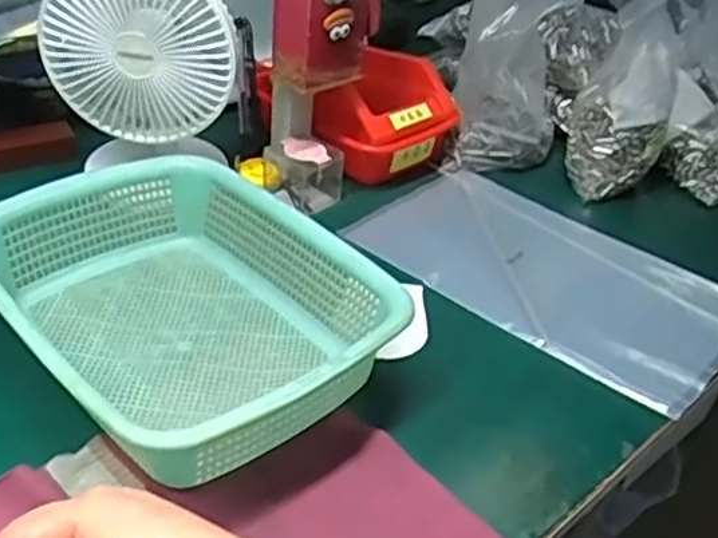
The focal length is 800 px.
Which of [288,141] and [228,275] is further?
[288,141]

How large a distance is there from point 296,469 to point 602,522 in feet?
1.755

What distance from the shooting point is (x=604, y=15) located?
0.942 meters

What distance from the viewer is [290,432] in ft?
1.650

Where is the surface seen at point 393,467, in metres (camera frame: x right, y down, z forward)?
(0.022, 0.130, 0.523)

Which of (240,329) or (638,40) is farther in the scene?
(638,40)

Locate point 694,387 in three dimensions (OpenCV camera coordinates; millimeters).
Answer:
(253, 89, 603)

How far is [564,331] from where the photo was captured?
0.657 metres

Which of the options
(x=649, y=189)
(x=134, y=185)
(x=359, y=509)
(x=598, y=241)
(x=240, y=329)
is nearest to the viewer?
(x=359, y=509)

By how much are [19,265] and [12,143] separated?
0.265 metres

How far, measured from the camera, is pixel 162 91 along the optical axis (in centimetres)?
70.8

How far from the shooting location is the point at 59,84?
0.703 m

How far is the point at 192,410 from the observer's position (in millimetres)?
549

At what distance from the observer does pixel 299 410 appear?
49.9cm

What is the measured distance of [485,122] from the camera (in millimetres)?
859

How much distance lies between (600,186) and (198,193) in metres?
0.414

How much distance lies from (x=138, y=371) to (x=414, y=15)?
1074 mm

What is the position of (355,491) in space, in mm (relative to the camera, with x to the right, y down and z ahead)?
(-2, 141, 506)

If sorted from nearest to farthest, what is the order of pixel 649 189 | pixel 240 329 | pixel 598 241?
pixel 240 329
pixel 598 241
pixel 649 189

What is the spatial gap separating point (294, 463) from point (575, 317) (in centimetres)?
28.3

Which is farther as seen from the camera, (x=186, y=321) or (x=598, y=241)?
(x=598, y=241)

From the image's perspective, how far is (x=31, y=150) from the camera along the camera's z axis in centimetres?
86.3

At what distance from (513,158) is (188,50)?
369mm
